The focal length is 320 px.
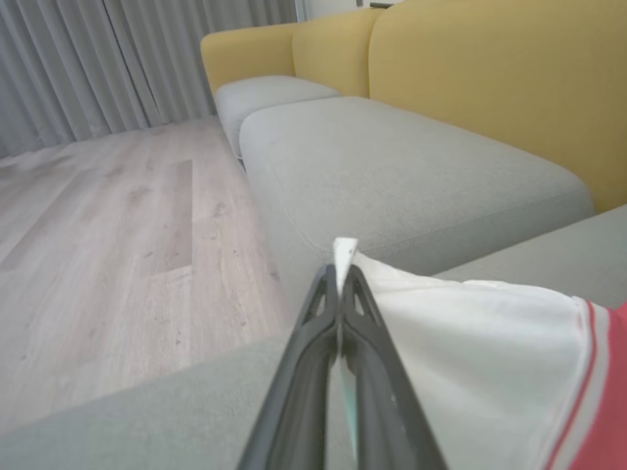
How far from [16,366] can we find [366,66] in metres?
1.567

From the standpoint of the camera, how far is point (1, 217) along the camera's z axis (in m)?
1.650

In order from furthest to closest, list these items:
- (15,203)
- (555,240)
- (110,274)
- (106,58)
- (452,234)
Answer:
(106,58)
(15,203)
(110,274)
(452,234)
(555,240)

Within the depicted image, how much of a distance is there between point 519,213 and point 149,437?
55.3cm

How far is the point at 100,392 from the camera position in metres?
0.692

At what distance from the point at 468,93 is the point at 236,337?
0.894 metres

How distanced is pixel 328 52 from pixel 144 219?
1.240 meters

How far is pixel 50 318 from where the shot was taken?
92.8cm

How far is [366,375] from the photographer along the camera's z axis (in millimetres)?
67

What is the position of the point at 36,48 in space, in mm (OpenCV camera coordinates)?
(-2197, -1480, 2614)

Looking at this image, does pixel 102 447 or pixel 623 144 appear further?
pixel 623 144

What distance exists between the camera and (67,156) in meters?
2.513

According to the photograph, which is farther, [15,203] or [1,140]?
[1,140]

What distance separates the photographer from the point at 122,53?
109.77 inches

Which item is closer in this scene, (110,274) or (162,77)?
(110,274)

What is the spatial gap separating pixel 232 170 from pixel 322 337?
1822 millimetres

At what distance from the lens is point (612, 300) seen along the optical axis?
0.253 metres

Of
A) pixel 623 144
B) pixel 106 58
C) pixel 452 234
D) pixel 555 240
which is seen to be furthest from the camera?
pixel 106 58

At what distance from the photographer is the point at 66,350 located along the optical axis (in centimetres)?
81.2

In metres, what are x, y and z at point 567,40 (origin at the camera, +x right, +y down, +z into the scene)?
(0.495, -0.383, 0.583)

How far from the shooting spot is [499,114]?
2.525 ft

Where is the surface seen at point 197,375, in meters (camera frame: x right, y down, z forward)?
(-0.101, 0.123, 0.279)

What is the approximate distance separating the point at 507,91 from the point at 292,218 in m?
0.620
